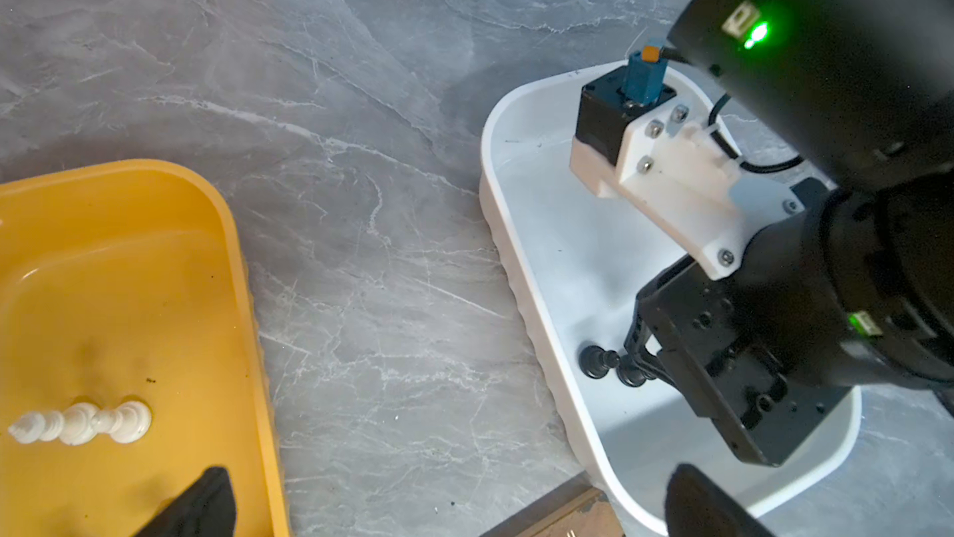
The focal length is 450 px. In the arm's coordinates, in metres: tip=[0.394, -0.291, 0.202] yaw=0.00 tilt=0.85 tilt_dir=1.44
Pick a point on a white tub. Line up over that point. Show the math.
White tub: pixel (520, 273)
Spot straight below the gripper: (403, 449)
Error right in the picture ≈ 0.061 m
Error up in the picture ≈ 0.086 m
Picture right, in the arm's axes = (cos(yaw), sin(yaw)) = (cos(0.00), sin(0.00)) = (1.000, 0.000)
Picture up, in the arm's axes = (-sin(yaw), cos(yaw)) = (0.000, 1.000)
Move = error right × picture right + error up × picture up = 0.061 × (1.000, 0.000) + 0.086 × (0.000, 1.000) = (0.061, 0.086) m
Target = tip + move = (0.394, -0.291) + (0.061, 0.086) = (0.455, -0.205) m
Length of the move = √(0.061² + 0.086²) = 0.105 m
Lined up already (within 0.02 m)? 0.105 ≥ 0.02, so no
